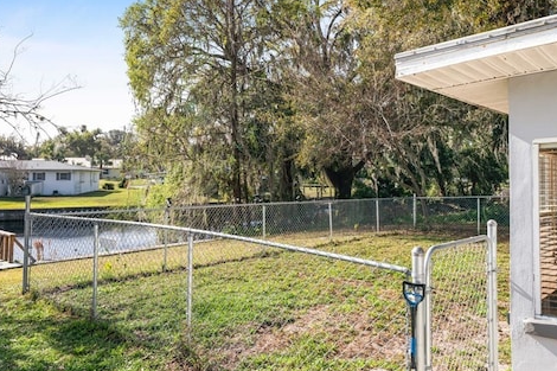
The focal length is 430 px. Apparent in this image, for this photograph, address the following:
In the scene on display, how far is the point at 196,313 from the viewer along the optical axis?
4.62 metres

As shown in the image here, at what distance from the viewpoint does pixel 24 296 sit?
5477mm

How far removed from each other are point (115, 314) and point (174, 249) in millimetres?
3029

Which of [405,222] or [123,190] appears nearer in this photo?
[405,222]

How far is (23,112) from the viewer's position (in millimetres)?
5029

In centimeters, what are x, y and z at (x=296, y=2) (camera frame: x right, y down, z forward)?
(61, -609, 1411)

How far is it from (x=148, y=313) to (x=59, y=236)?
472 inches

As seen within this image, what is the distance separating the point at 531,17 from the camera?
7.93m

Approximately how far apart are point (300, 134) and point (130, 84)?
6.33 m

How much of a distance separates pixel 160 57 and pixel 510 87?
13.3m

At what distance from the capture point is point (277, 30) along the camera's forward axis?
14.4m

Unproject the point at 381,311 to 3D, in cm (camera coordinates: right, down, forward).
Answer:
(113, 139, 488)

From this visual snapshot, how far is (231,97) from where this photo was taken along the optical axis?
14.0 m

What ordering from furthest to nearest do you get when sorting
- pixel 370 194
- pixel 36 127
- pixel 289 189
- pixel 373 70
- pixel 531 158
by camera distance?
pixel 370 194 → pixel 289 189 → pixel 373 70 → pixel 36 127 → pixel 531 158

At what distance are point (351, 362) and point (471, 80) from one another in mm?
2398

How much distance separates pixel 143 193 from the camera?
1614cm

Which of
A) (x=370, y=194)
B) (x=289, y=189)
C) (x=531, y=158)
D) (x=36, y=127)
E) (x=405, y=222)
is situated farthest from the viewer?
(x=370, y=194)

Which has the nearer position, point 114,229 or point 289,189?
point 114,229

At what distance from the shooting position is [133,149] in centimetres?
1492

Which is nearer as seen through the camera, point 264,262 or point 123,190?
point 264,262

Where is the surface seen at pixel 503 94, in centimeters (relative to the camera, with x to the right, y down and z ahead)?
(194, -79, 374)

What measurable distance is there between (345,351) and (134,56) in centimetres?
1346

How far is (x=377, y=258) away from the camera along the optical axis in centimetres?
788
